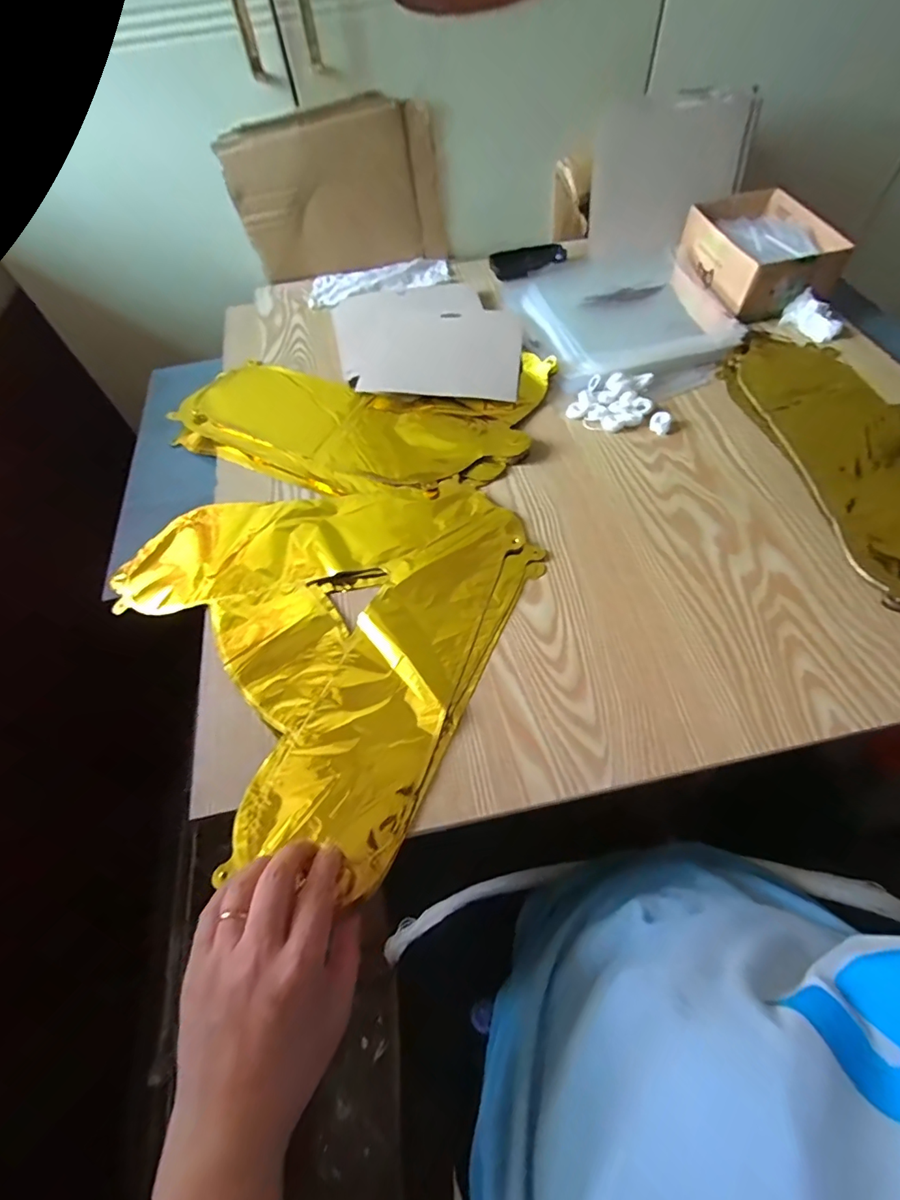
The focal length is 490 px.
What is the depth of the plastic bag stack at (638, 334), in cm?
62.8
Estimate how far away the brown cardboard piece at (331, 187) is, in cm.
68.6
